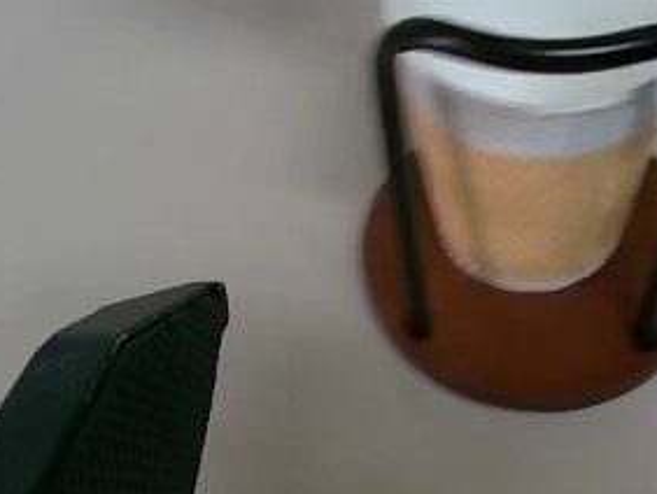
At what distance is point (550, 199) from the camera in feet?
0.72

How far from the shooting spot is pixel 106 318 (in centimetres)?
8.8

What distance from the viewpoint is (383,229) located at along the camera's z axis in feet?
0.95

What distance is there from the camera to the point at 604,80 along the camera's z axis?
0.19 metres

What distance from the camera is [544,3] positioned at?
22.4 centimetres

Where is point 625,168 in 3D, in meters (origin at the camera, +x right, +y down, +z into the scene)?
(0.072, -0.019, 0.218)

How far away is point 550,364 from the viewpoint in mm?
254

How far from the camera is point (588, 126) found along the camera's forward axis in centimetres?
19.5

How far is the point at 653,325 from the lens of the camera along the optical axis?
0.24 meters

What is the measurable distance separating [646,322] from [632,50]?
10.5 cm

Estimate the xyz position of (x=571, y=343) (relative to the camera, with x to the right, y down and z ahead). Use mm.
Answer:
(69, 27, 256)

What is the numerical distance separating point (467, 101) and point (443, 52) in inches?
0.97

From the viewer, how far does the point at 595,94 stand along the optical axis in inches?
7.38

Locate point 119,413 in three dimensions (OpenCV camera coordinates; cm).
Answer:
(-1.6, 1.3, 7.6)
